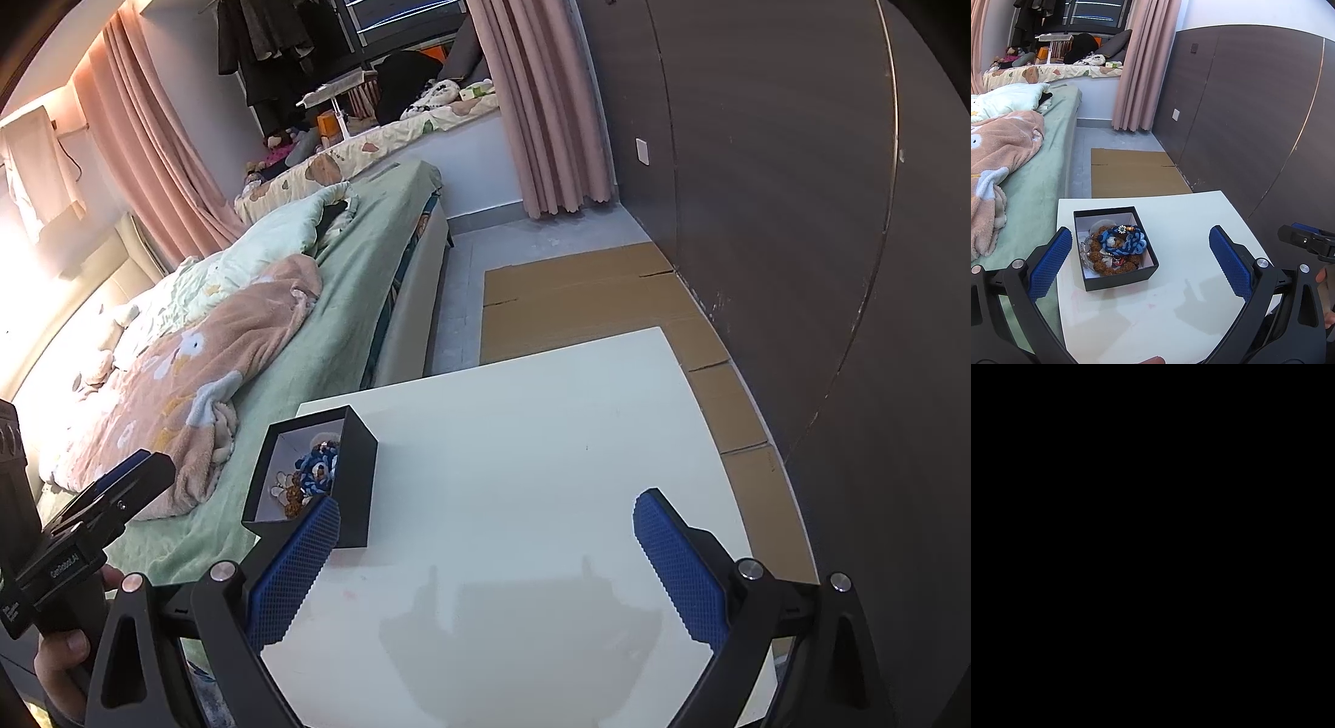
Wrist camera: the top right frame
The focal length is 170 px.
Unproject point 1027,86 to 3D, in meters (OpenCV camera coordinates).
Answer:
(-0.666, -0.523, 0.634)

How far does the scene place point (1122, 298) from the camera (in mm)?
214

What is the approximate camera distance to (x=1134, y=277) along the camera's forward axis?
8.62 inches

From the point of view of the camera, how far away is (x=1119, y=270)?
0.233 meters

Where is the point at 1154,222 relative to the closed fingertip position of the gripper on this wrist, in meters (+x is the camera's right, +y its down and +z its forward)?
(0.013, 0.051, 0.223)

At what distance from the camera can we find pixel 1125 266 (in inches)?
9.49

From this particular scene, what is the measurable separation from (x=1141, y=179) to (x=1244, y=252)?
1128 millimetres

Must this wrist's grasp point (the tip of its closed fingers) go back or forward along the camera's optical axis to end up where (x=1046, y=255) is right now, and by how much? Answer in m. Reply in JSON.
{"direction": "back", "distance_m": 0.060}

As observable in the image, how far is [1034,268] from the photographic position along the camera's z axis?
59 mm

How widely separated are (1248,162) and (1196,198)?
1.671 feet

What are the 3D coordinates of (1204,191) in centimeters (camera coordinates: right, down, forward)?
(33.7, 6.0, 110.2)

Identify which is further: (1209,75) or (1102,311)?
(1209,75)

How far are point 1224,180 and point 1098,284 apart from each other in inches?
35.26

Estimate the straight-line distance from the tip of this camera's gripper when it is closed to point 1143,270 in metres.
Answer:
0.117

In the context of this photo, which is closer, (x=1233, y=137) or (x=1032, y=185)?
(x=1032, y=185)

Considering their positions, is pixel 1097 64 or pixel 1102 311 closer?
pixel 1102 311

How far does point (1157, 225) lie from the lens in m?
0.347

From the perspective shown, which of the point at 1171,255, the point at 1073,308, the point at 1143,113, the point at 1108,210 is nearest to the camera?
the point at 1073,308

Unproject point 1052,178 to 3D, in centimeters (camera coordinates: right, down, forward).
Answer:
(-25.4, -0.9, 38.4)

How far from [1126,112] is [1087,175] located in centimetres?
79.7

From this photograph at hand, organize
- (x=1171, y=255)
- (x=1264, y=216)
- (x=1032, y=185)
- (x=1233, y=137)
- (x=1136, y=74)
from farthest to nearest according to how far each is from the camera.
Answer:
1. (x=1136, y=74)
2. (x=1233, y=137)
3. (x=1264, y=216)
4. (x=1032, y=185)
5. (x=1171, y=255)

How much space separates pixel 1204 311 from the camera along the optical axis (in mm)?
219

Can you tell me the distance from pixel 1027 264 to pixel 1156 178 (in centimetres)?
118.7

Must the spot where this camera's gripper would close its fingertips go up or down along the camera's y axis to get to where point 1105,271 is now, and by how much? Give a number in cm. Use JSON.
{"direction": "down", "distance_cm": 10.0}

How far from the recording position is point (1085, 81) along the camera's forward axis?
134.5 cm

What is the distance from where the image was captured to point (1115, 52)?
1409 millimetres

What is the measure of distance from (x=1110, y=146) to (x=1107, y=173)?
1.297 feet
